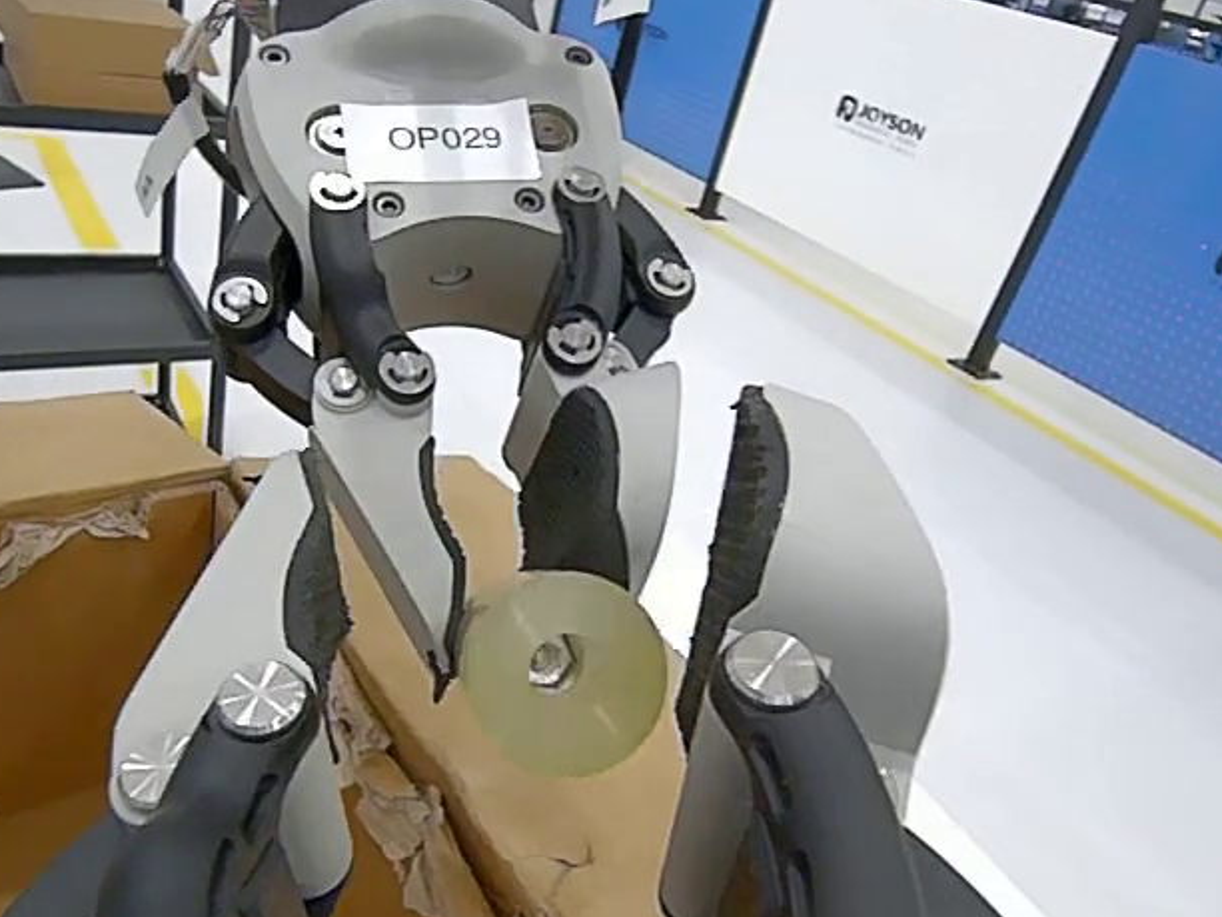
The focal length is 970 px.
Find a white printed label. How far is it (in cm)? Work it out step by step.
Position in the image: (480, 140)
Endpoints: (347, 146), (534, 141)
Size in pixels = sqrt((534 - 347)**2 + (146 - 141)**2) = 187 px
Real size ~ 3.5 cm
Depth = focal length * real size / size in pixels = 970 * 3.5 / 187 = 18.2 cm
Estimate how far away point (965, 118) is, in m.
2.909
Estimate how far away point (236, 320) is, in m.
0.169
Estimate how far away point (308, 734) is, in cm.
9.0
